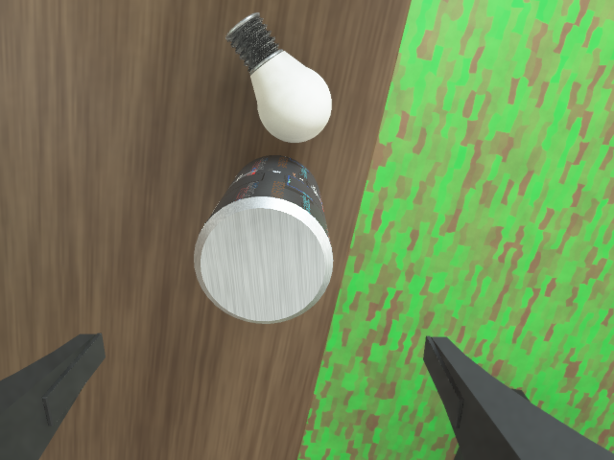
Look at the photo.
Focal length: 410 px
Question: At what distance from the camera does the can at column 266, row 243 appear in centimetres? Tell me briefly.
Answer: I'd estimate 18.7 cm.

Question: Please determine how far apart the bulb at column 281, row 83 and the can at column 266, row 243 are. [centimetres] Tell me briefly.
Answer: The distance is about 10.6 cm.

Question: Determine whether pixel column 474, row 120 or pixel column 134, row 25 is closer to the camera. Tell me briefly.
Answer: Pretty sure it's pixel column 134, row 25.

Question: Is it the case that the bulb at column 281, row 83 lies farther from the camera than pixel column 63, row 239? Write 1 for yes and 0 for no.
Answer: 0

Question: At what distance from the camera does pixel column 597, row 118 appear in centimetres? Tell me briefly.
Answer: Pixel column 597, row 118 sits about 106.5 cm away.

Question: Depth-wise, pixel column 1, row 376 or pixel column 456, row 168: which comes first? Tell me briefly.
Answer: Pixel column 1, row 376 sits closer.

